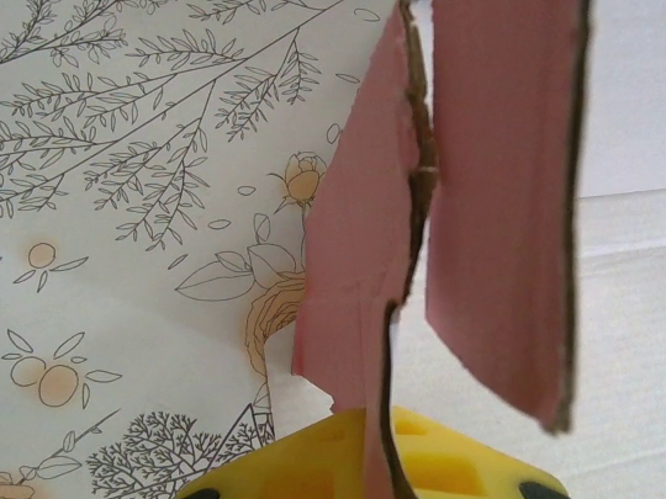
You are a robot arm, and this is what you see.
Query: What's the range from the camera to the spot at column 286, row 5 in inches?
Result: 8 in
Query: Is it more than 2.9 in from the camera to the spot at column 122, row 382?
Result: yes
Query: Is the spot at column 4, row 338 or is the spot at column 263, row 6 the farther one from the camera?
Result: the spot at column 263, row 6
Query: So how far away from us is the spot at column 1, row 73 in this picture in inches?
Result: 7 in
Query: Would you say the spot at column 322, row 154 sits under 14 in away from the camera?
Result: yes
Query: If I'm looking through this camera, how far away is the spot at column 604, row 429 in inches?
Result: 7 in
